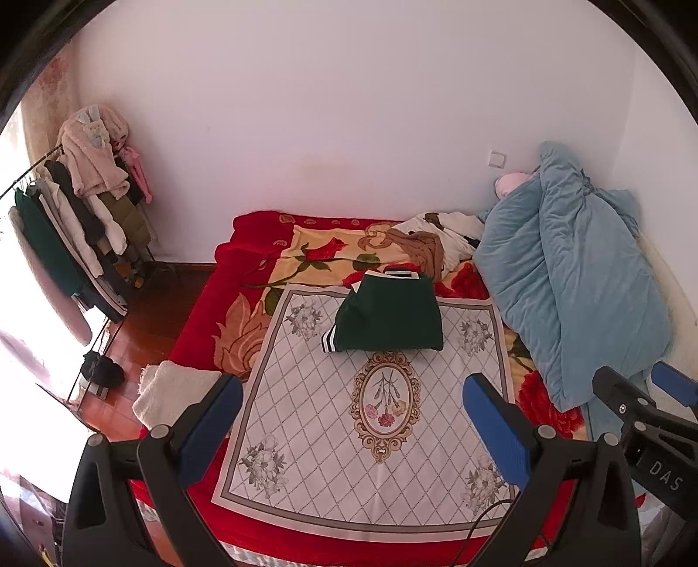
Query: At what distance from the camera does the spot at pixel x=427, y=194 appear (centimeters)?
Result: around 127.6 centimeters
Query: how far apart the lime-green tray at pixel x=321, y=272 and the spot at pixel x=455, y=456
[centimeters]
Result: This photo doesn't show any lime-green tray.
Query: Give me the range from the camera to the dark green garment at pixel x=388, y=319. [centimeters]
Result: around 85.4 centimeters
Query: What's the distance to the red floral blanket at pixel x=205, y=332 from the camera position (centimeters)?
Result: around 85.5 centimeters
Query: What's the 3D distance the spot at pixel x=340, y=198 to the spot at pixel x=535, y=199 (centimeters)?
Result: around 98.1 centimeters
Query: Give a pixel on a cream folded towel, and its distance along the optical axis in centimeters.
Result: x=170, y=393, 61.4 centimeters
